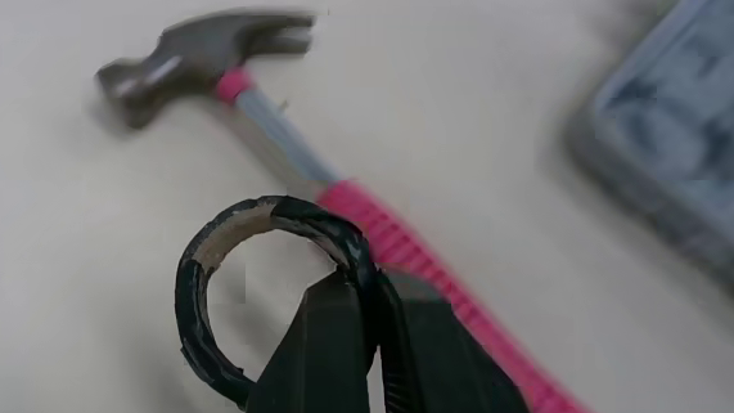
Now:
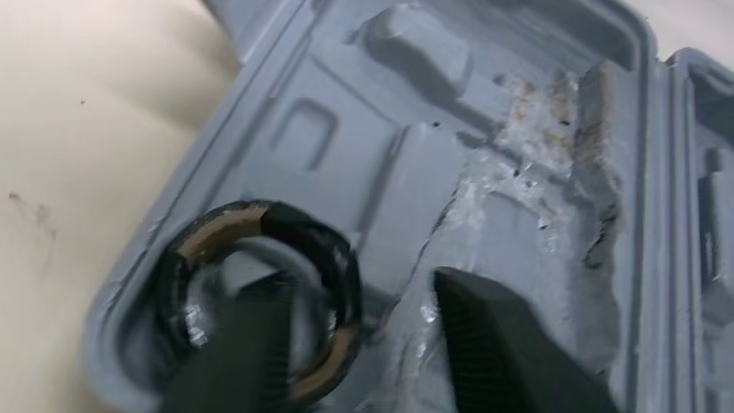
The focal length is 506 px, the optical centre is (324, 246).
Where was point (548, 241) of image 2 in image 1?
out of view
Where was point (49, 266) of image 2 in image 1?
[511, 136]
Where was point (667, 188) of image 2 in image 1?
out of view
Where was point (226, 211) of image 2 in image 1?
moved
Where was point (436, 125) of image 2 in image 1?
out of view
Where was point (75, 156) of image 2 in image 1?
[522, 80]
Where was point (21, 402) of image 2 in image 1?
[499, 199]
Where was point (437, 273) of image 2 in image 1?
on the gripper
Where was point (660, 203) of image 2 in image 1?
out of view
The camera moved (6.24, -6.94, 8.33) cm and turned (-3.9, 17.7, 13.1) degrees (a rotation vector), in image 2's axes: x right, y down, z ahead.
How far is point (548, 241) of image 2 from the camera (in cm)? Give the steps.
Match in image 1: out of view, so can't triangulate
Depth by eye: about 15.0 cm
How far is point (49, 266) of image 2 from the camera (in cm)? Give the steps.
Match in image 1: (511, 136)
Lens distortion: small
Corrected for the turn = (511, 136) rotated by (3.9, -17.7, -13.1) degrees = (318, 85)
Parallax in x = 318 - 49 = 269 px
Pixels from centre = 318 - 324 = -6 px
Depth = (focal length * move right - pixels from centre * move ahead) / parallax = (506 * 6.24 - (-6) * 8.33) / 269 = (3157.44 - (-49.98)) / 269 = 3207.42 / 269 = 11.9 cm
